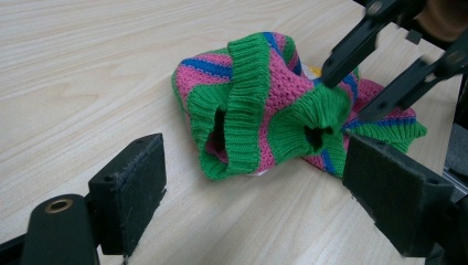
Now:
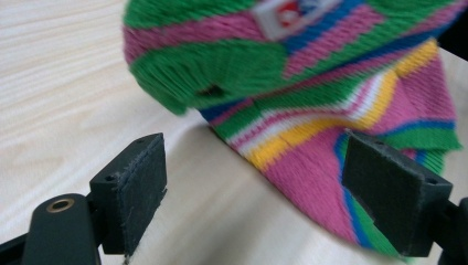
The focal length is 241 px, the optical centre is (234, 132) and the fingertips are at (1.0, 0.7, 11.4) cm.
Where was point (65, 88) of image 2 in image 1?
[97, 47]
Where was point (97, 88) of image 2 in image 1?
[123, 49]
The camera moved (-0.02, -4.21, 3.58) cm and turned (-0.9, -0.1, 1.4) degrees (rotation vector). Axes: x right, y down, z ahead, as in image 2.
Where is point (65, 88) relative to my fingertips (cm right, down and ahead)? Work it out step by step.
Same point in image 1: (97, 47)
Lens distortion: small
With the camera's turn undone = (97, 47) rotated by (0.9, 0.1, -1.4) degrees = (95, 46)
Disparity in y = 46 - 88 = -42 px
Pixels from centre = 46 - 132 = -86 px
Depth = (focal length * move down - pixels from centre * move ahead) / disparity = (241 * (-4.21) - (-86) * 3.58) / (-42) = (-1014.61 - (-307.88)) / (-42) = -706.73 / (-42) = 16.8 cm
Right of the camera = (x - centre x) * depth / focal length = (65 - 234) * 16.8 / 241 = -11.8 cm
Down from the camera = (y - centre y) * depth / focal length = (88 - 132) * 16.8 / 241 = -3.1 cm
From the fingertips = (right, down, depth) - fingertips = (-11.8, -3.1, 16.8) - (1.0, 0.7, 11.4) = (-12.8, -3.8, 5.4) cm
Between the fingers? no
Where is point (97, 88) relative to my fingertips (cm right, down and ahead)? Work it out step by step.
Same point in image 1: (123, 49)
Lens distortion: small
With the camera's turn undone = (123, 49) rotated by (0.9, 0.1, -1.4) degrees = (121, 48)
Disparity in y = 48 - 88 = -40 px
Pixels from centre = 48 - 132 = -84 px
Depth = (focal length * move down - pixels from centre * move ahead) / disparity = (241 * (-4.21) - (-84) * 3.58) / (-40) = (-1014.61 - (-300.72)) / (-40) = -713.89 / (-40) = 17.8 cm
Right of the camera = (x - centre x) * depth / focal length = (97 - 234) * 17.8 / 241 = -10.1 cm
Down from the camera = (y - centre y) * depth / focal length = (88 - 132) * 17.8 / 241 = -3.2 cm
From the fingertips = (right, down, depth) - fingertips = (-10.1, -3.2, 17.8) - (1.0, 0.7, 11.4) = (-11.1, -3.9, 6.4) cm
Between the fingers? no
